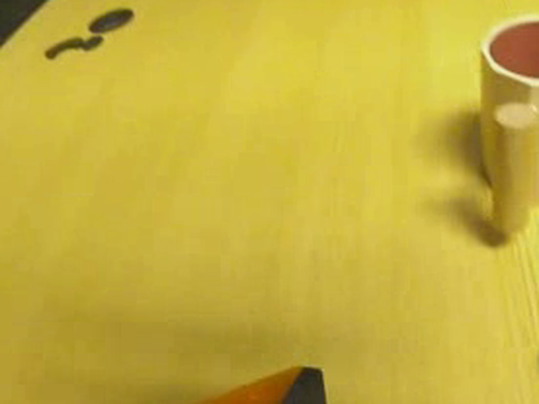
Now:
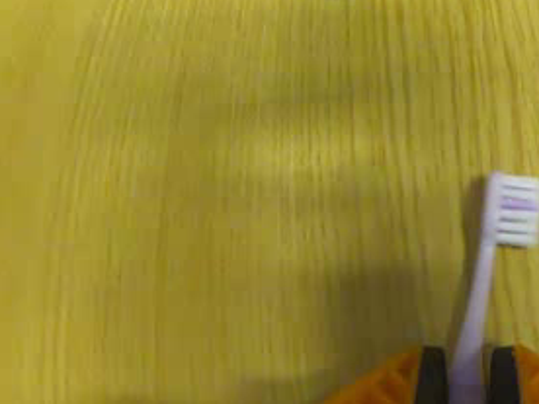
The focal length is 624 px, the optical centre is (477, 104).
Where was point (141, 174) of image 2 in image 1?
[371, 351]
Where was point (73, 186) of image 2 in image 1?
[317, 355]
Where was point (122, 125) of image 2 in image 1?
[351, 320]
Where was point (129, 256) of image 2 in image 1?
[367, 399]
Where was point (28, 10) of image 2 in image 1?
[250, 228]
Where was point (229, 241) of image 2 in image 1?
[437, 391]
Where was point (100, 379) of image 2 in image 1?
out of view
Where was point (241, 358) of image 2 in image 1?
out of view
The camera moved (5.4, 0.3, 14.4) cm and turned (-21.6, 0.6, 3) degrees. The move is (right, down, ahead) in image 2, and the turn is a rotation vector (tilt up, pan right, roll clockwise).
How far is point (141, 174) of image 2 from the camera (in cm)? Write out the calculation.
Same point in image 1: (371, 351)
Lens distortion: too large to triangulate
Depth by eye ≈ 17.5 cm
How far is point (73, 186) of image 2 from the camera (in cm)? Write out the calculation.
Same point in image 1: (317, 355)
Lens distortion: too large to triangulate
Depth by eye ≈ 17.3 cm
